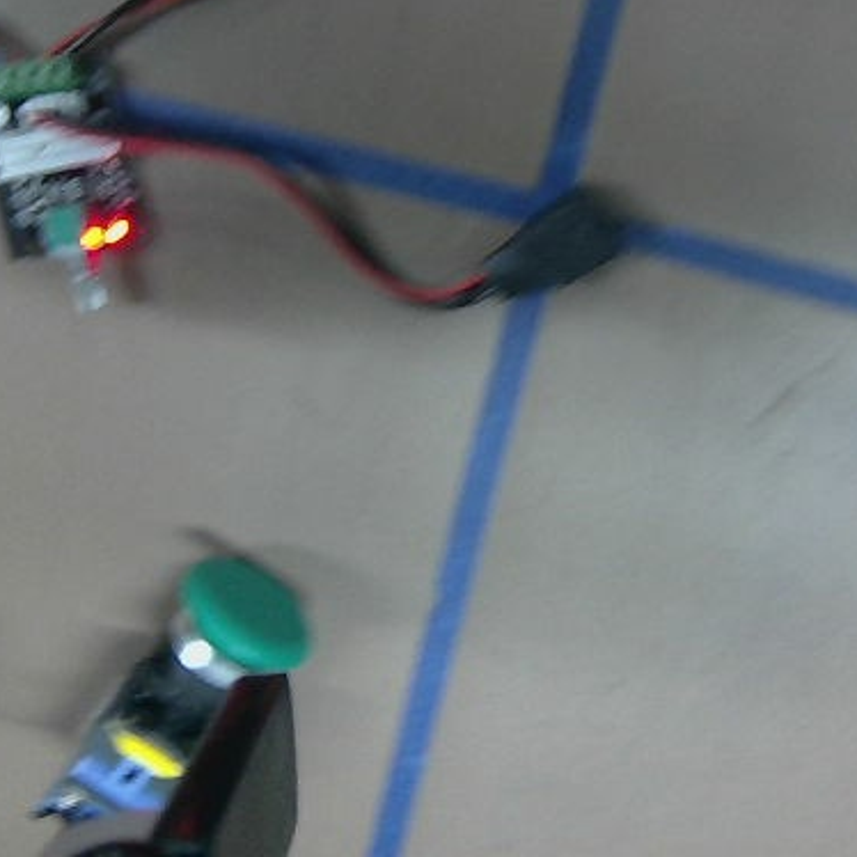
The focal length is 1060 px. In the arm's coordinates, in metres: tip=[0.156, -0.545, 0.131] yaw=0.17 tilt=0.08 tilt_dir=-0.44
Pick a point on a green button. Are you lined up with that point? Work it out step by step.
Green button: at (241, 606)
Spot straight below the gripper: (541, 436)
Error right in the picture ≈ -0.081 m
Error up in the picture ≈ -0.037 m
Picture right, in the arm's axes = (cos(yaw), sin(yaw)) = (cos(0.17), sin(0.17)) = (0.986, 0.169)
Picture up, in the arm's axes = (-sin(yaw), cos(yaw)) = (-0.169, 0.986)
Move = error right × picture right + error up × picture up = -0.081 × (0.986, 0.169) + (-0.037) × (-0.169, 0.986) = (-0.074, -0.050) m
New position = tip + move = (0.156, -0.545) + (-0.074, -0.050) = (0.082, -0.595) m
Distance to move = √((-0.074)² + (-0.050)²) = 0.089 m
Lined up (within 0.02 m)? 0.089 ≥ 0.02, so no
